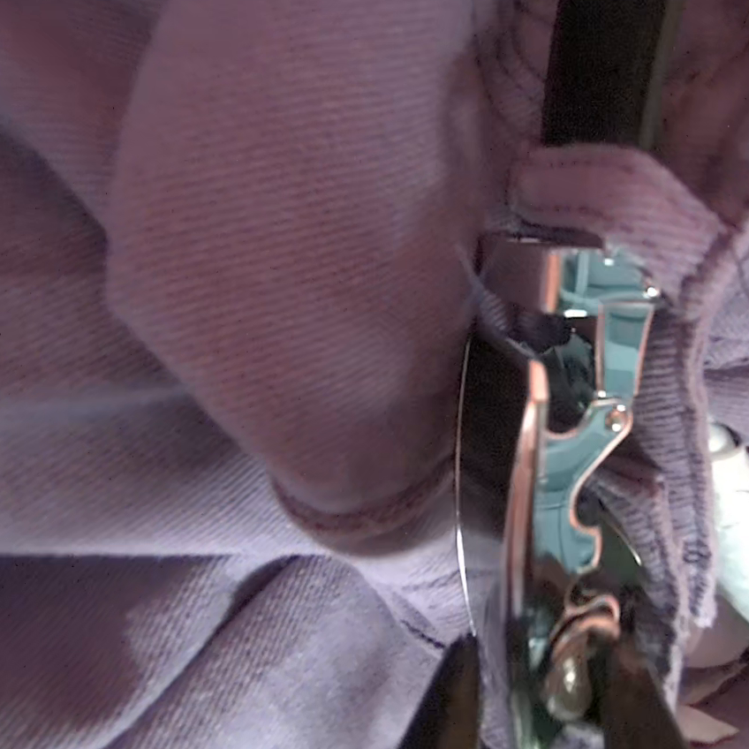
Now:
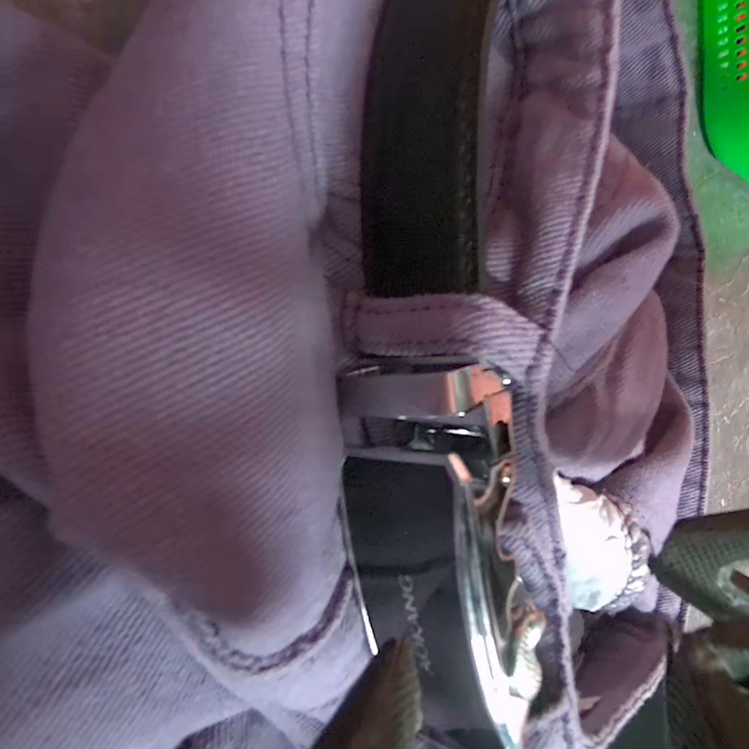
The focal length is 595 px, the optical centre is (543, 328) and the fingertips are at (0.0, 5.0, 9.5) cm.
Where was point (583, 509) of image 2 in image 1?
out of view
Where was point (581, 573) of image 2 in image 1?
out of view
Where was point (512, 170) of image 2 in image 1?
out of view
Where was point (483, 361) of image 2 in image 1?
[612, 249]
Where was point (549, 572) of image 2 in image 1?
[674, 570]
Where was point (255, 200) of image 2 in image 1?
out of view
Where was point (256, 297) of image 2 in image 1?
[370, 105]
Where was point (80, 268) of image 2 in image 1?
[182, 28]
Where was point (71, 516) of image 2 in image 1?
[118, 297]
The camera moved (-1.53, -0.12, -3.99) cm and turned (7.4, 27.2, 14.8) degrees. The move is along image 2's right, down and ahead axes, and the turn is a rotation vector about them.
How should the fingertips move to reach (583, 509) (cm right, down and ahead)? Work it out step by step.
Same point in image 1: out of view, so can't triangulate
Depth by eye: about 16.9 cm
Right of the camera: about 1.1 cm
Down from the camera: about 4.8 cm
From the fingertips = (right, down, depth) - fingertips = (1.1, 4.8, 16.9) - (0.0, 5.0, 9.5) = (1.1, -0.2, 7.4) cm
If I closed now, would that point be between the fingertips? no
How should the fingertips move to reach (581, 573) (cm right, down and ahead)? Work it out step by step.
Same point in image 1: out of view, so can't triangulate
Depth by eye: about 17.4 cm
Right of the camera: about 1.1 cm
Down from the camera: about 6.7 cm
From the fingertips = (right, down, depth) - fingertips = (1.1, 6.7, 17.4) - (0.0, 5.0, 9.5) = (1.1, 1.7, 7.9) cm
If I closed now, would that point be between the fingertips? no
